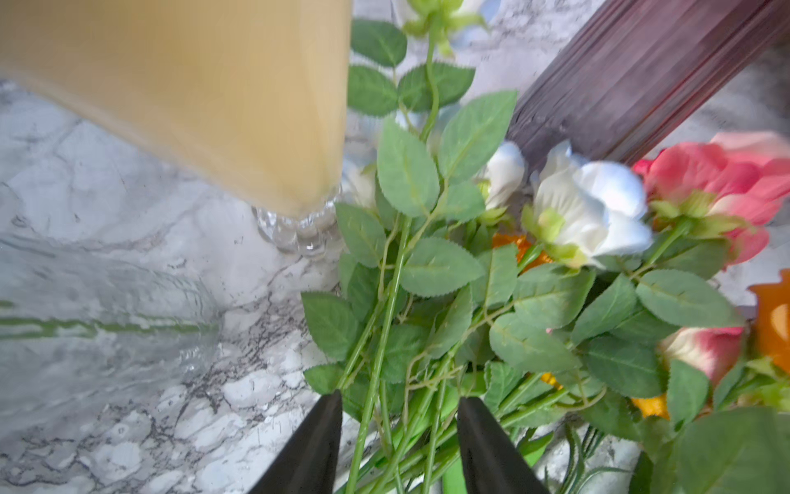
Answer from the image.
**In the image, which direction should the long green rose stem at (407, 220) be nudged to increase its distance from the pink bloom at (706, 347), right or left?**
Left.

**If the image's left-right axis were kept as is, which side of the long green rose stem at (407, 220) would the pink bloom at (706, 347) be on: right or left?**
Right.

